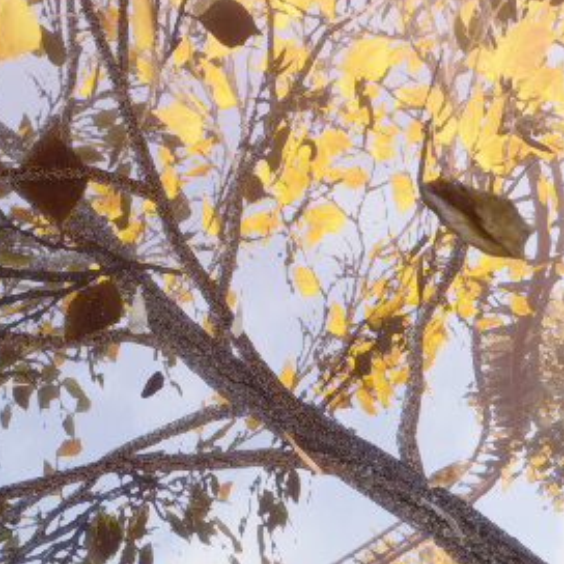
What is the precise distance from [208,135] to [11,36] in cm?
489

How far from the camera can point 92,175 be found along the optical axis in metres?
3.63

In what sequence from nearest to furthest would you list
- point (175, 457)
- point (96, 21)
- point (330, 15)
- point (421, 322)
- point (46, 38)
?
point (96, 21) → point (175, 457) → point (421, 322) → point (330, 15) → point (46, 38)

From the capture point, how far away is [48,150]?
3.48 metres

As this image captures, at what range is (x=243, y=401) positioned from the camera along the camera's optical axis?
4929mm

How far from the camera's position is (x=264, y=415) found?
485cm

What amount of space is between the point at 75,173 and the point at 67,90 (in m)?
2.81

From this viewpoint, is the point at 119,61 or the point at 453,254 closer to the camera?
the point at 119,61

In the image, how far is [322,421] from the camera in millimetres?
4763

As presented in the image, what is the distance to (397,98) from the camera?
914cm

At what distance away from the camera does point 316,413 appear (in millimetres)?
4827

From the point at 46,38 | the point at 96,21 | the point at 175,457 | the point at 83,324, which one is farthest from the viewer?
the point at 46,38

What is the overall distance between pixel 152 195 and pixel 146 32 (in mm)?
757

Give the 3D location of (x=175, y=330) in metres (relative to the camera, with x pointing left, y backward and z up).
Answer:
(0.75, -5.18, -0.41)

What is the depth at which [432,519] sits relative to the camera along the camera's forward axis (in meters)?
4.11

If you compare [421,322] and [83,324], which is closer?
[83,324]

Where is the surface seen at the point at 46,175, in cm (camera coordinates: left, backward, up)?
(103, -348, 43)

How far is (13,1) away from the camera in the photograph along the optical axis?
4575 mm

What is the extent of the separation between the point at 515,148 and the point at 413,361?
2575 mm

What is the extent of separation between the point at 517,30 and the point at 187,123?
2.46 m

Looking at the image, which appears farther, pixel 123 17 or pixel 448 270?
pixel 448 270

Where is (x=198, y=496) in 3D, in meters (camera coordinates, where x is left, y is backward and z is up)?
(1.10, -8.78, -2.90)

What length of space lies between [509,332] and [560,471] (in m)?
9.36
